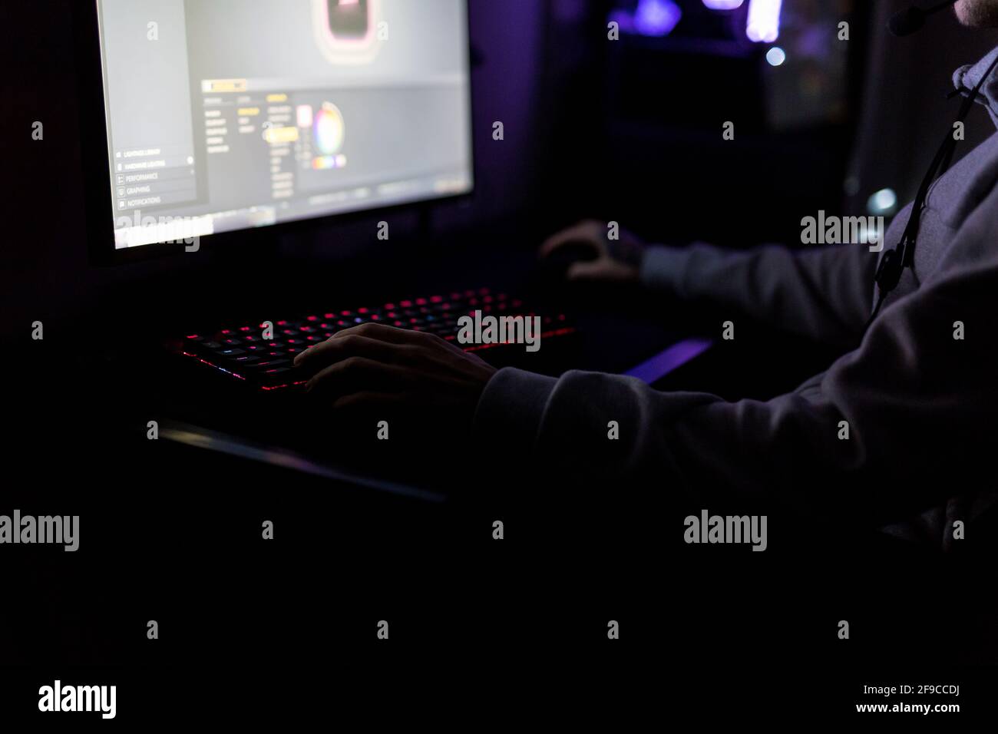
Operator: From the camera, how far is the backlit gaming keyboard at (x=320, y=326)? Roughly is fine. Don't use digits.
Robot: five feet
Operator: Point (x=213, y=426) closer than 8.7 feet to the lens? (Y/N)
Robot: Y
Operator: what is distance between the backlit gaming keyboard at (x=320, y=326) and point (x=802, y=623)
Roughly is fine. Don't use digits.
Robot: two feet
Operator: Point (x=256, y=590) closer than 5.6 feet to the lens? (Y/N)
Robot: Y
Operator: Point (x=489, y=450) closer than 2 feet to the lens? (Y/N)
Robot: N
